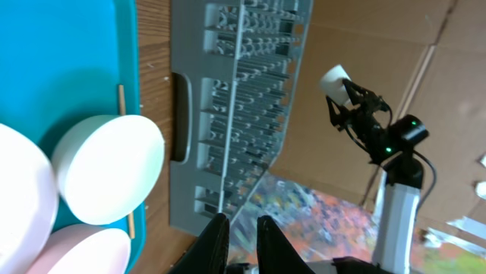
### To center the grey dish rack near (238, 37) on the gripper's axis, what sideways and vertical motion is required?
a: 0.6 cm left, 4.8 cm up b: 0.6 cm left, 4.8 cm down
a

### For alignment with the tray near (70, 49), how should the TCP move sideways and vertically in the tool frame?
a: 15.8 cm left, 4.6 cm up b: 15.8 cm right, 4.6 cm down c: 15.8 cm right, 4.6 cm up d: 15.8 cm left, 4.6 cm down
a

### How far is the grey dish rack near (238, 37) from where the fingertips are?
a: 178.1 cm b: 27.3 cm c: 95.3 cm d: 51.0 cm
b

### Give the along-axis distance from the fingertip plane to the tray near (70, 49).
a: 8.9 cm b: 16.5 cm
b

